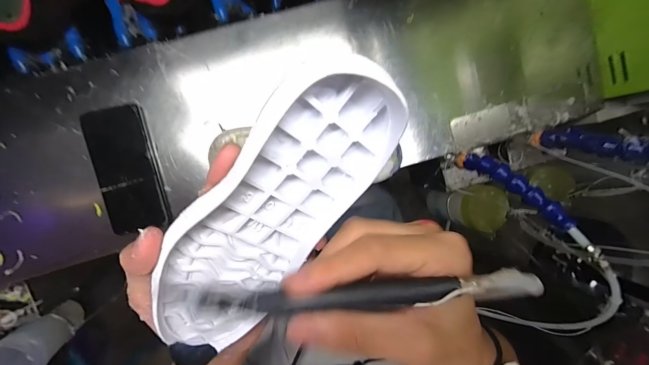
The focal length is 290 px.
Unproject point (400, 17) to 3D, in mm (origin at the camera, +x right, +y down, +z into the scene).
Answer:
(101, -219, 387)

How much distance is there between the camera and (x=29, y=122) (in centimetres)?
37.3

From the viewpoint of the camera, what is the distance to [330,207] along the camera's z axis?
6.50 inches

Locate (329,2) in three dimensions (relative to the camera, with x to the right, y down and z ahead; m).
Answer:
(0.006, -0.238, 0.387)

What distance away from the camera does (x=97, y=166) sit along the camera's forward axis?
0.373 metres

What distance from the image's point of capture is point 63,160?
1.243ft

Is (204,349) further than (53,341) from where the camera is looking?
No

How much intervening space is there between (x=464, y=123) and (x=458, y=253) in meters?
0.310

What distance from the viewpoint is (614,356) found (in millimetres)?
602

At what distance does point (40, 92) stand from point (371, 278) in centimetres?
47.4

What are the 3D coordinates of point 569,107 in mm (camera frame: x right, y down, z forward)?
(354, -109, 423)

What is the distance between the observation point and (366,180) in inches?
6.20

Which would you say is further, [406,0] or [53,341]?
[53,341]

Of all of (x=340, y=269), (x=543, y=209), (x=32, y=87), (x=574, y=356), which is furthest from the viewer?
(x=574, y=356)

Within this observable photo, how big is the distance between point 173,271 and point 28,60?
0.447 m

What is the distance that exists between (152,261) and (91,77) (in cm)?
34.9

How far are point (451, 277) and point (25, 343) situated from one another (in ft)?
2.020

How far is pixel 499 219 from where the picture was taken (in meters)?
0.460

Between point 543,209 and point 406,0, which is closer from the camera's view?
point 543,209

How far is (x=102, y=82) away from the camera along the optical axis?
375mm

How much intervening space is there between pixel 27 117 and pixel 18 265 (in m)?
0.193

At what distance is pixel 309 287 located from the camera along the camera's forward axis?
140mm

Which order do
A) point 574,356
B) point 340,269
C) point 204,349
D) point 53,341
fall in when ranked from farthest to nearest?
point 574,356
point 53,341
point 204,349
point 340,269
